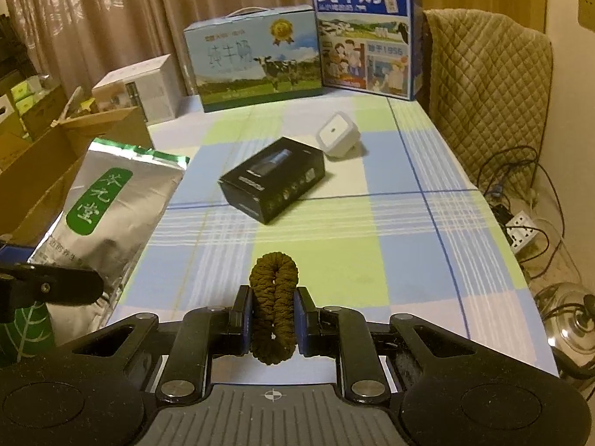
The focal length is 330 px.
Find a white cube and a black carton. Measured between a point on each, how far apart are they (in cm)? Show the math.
White cube: at (339, 134), depth ≈ 47.4 cm
Black carton: at (267, 181), depth ≈ 40.8 cm
Difference in the image plane ≈ 13.4 cm
Depth difference = 47.4 − 40.8 = 6.6 cm
Distance = √(difference in the image plane² + depth difference²) = √(13.4² + 6.6²) = 14.9 cm
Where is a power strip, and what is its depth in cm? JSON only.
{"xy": [520, 237], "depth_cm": 60.5}
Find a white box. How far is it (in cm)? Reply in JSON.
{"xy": [148, 85], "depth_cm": 65.3}
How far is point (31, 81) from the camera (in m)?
1.16
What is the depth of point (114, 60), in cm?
152.3
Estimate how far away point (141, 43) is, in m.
1.47
